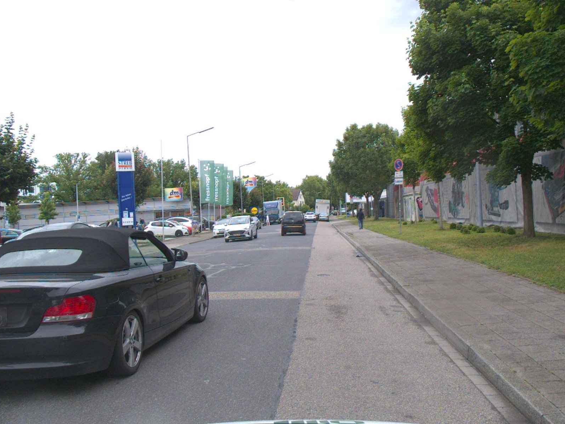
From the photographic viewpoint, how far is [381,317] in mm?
8350

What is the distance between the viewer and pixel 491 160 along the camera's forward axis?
18.6m

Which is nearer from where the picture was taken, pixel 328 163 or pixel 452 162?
pixel 452 162

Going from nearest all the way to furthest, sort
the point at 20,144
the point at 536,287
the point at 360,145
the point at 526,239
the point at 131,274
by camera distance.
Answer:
the point at 131,274 → the point at 536,287 → the point at 526,239 → the point at 20,144 → the point at 360,145

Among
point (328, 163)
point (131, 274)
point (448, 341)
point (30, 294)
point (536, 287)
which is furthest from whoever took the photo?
point (328, 163)

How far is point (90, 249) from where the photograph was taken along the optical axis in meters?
5.26

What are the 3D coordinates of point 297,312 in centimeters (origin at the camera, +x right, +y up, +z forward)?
(23, -146, 867)

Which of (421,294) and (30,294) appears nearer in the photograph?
(30,294)

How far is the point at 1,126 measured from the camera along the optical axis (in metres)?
26.5

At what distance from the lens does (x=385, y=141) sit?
199 feet

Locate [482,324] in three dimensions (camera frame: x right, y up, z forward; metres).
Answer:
(2.48, -1.33, 7.04)

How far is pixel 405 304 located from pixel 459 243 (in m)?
10.8

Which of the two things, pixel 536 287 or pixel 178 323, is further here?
pixel 536 287

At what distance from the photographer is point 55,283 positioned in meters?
4.57

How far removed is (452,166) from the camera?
21.5m

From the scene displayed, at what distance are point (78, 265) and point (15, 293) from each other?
2.25ft

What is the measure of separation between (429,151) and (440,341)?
1368cm

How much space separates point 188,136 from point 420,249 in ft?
111

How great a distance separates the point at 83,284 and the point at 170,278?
72.6 inches

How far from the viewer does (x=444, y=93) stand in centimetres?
1756

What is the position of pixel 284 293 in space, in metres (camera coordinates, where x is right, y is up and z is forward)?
(0.04, -1.46, 10.74)

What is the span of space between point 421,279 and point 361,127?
52.8 m

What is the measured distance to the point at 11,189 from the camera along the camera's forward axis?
997 inches
